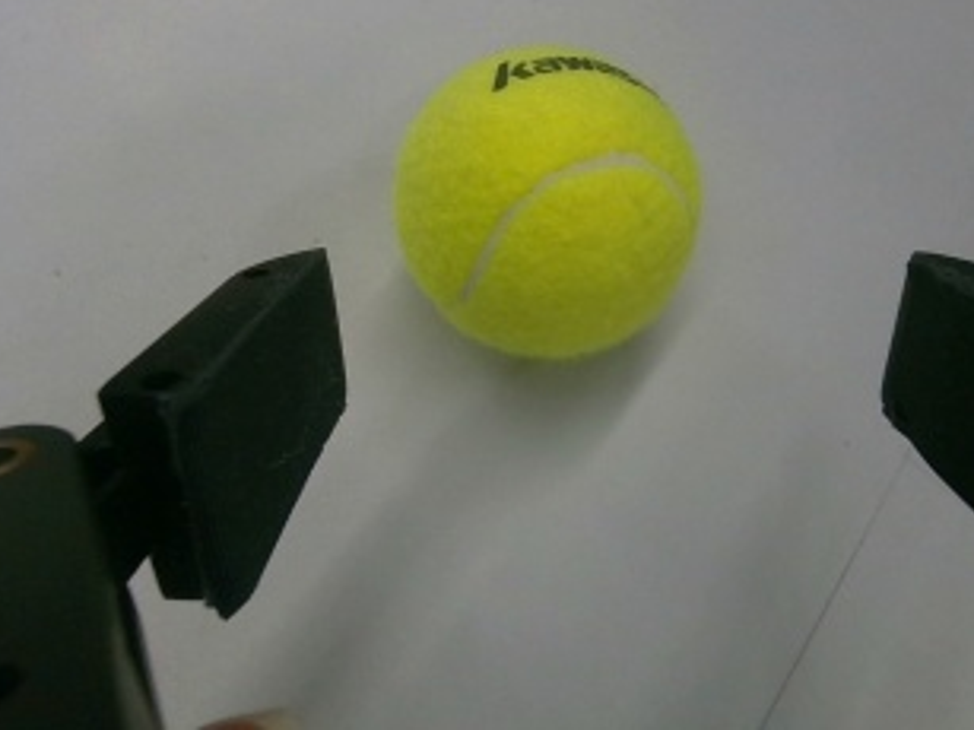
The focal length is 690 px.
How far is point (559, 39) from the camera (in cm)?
22.0
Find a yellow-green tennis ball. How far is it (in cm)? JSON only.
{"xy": [550, 182], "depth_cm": 12.4}
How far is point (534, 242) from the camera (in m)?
0.126
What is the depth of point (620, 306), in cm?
13.7
